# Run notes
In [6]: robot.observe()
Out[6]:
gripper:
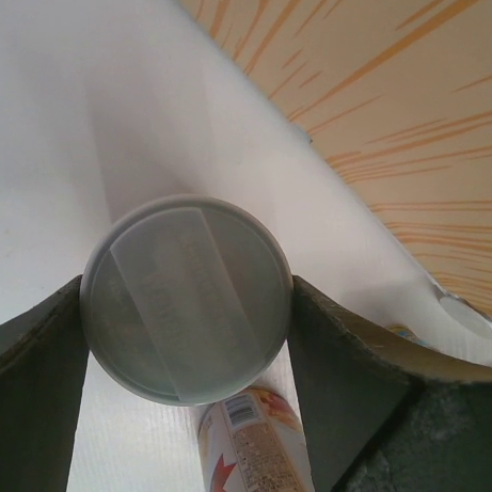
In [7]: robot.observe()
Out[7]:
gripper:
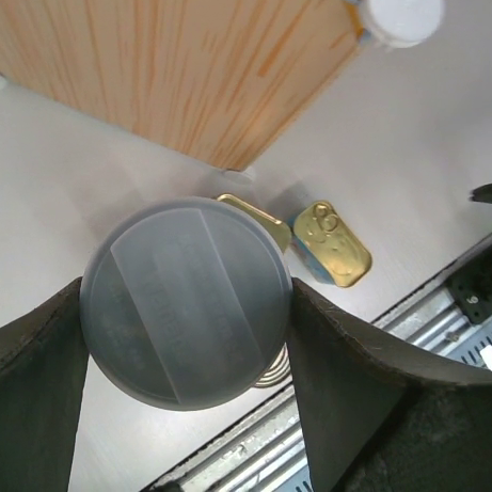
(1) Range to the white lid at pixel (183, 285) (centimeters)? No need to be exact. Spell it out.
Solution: Thirteen centimetres
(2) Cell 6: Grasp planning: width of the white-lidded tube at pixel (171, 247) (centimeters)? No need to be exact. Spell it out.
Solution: Seven centimetres
